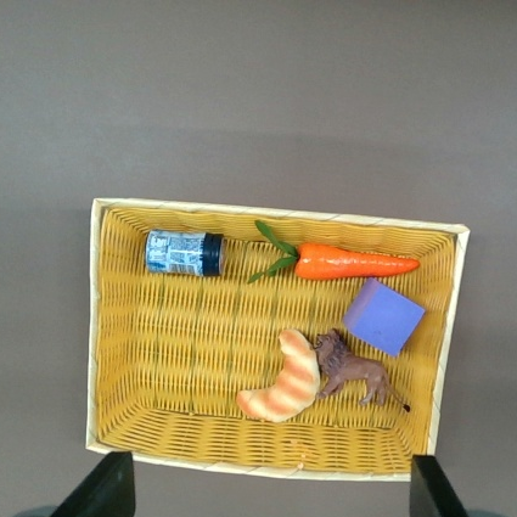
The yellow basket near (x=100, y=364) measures fifteen inches across.
